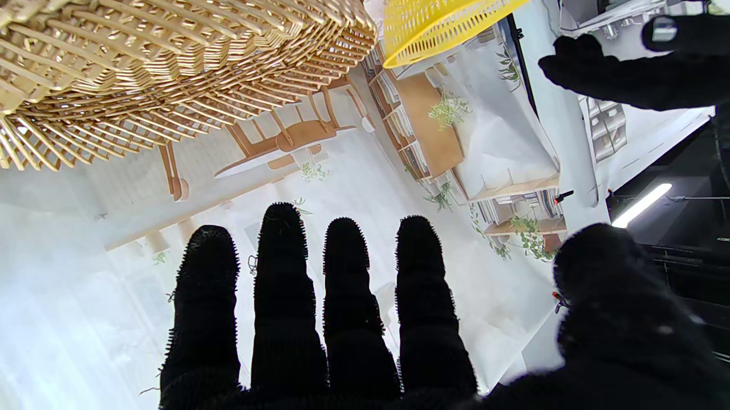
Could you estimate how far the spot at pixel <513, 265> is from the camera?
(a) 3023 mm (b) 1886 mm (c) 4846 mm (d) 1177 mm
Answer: d
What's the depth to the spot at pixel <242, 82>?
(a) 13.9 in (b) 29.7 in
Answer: a
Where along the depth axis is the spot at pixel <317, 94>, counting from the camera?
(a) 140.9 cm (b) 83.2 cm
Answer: b
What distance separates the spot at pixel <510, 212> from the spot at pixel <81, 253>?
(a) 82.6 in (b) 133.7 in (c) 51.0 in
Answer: c
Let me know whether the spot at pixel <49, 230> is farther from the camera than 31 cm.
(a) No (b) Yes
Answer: b
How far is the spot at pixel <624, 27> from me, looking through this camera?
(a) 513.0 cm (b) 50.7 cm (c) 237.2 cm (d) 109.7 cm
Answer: c
